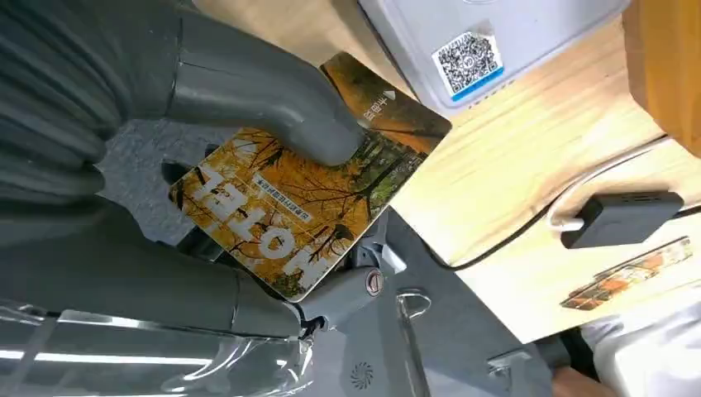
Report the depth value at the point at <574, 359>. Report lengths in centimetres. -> about 76.5 centimetres
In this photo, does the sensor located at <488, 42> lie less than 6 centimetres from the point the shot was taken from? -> no
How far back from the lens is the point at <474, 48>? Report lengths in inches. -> about 5.3 inches
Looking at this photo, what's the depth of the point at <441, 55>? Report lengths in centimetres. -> about 13.4 centimetres
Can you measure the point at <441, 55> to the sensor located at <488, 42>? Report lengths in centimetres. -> about 1.8 centimetres
